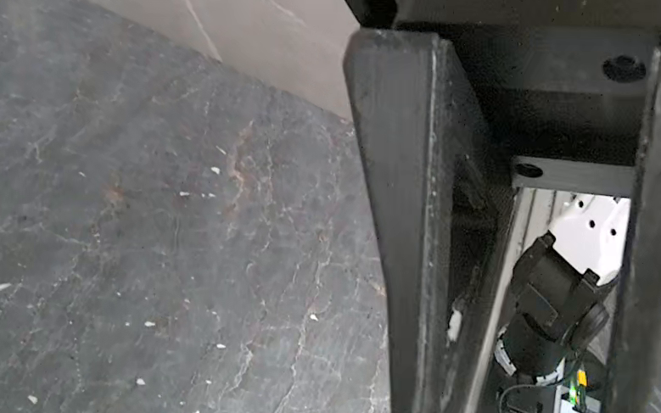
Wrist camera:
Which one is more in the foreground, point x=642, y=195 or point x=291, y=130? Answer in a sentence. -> For point x=642, y=195 versus point x=291, y=130, closer to the camera is point x=642, y=195.
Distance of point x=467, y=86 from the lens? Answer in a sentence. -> Relative to the camera, point x=467, y=86 sits at a depth of 11.8 centimetres.
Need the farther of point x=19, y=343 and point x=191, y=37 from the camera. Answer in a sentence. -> Between point x=191, y=37 and point x=19, y=343, the one that lies farther from the camera is point x=191, y=37.
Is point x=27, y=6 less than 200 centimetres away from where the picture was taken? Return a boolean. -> true
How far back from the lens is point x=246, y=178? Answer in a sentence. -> The camera sees point x=246, y=178 at a depth of 68.0 centimetres.
